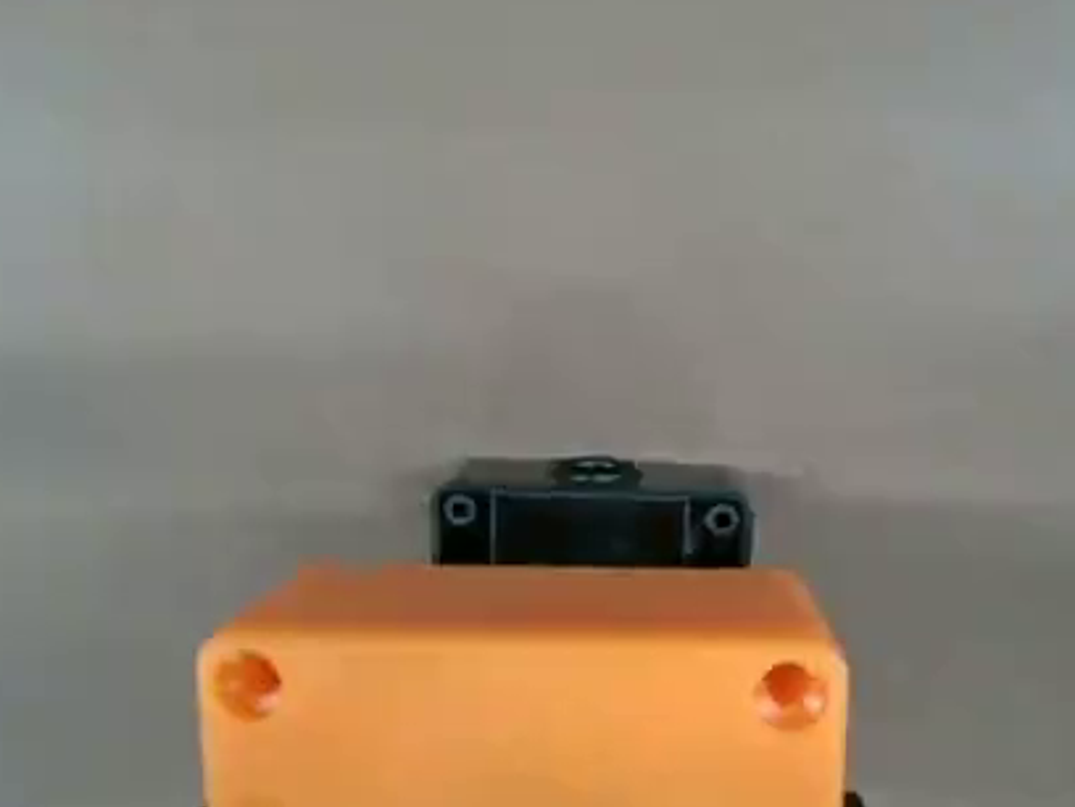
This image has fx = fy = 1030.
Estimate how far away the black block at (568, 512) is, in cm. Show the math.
Real size ≈ 7.0 cm
Endpoints: (430, 512), (752, 512)
Size in the image = 752 - 430 = 322 px
Distance from the camera = focal length × real size / size in the image = 1030 × 7.0 / 322 = 22.4 cm
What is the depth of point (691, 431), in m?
0.247
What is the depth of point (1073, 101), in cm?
22.9
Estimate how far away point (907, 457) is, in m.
0.246
